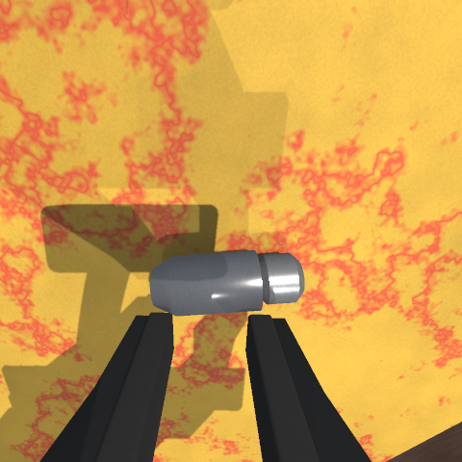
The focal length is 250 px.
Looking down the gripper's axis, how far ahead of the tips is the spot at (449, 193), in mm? roughly 25 mm
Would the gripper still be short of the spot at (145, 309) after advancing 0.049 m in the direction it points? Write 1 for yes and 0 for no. 0
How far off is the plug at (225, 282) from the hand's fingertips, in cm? roughly 1.6 cm
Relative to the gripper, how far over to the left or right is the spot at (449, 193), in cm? 8.1 cm right
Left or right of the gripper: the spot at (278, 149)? right
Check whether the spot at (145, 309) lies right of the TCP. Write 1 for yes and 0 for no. 0
